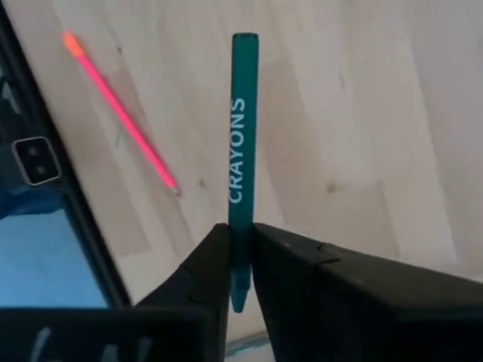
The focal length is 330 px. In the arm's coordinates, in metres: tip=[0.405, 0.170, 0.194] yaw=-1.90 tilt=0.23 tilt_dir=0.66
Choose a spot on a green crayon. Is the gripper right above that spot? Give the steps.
Green crayon: pixel (238, 151)
Going straight down, the gripper lands at: (247, 233)
Gap right in the picture ~ -0.002 m
Gap up in the picture ~ 0.029 m
Picture right, in the arm's axes = (cos(yaw), sin(yaw)) = (cos(-1.90), sin(-1.90)) = (-0.323, -0.946)
Picture up, in the arm's axes = (-sin(yaw), cos(yaw)) = (0.946, -0.323)
Move = gap right * picture right + gap up * picture up = -0.002 * (-0.323, -0.946) + 0.029 * (0.946, -0.323) = (0.028, -0.007) m
New position = tip + move = (0.405, 0.170) + (0.028, -0.007) = (0.433, 0.163) m
Length of the move = sqrt(0.028**2 + (-0.007)**2) = 0.029 m
Lined up (within 0.02 m)? 0.029 >= 0.02, so no
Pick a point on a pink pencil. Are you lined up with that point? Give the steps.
Pink pencil: pixel (120, 111)
Going straight down, the gripper lands at: (247, 233)
Gap right in the picture ~ -0.144 m
Gap up in the picture ~ 0.034 m
Picture right, in the arm's axes = (cos(yaw), sin(yaw)) = (cos(-1.90), sin(-1.90)) = (-0.323, -0.946)
Picture up, in the arm's axes = (-sin(yaw), cos(yaw)) = (0.946, -0.323)
Move = gap right * picture right + gap up * picture up = -0.144 * (-0.323, -0.946) + 0.034 * (0.946, -0.323) = (0.079, 0.125) m
New position = tip + move = (0.405, 0.170) + (0.079, 0.125) = (0.484, 0.295) m
Length of the move = sqrt(0.079**2 + 0.125**2) = 0.148 m
Lined up (within 0.02 m)? 0.148 >= 0.02, so no
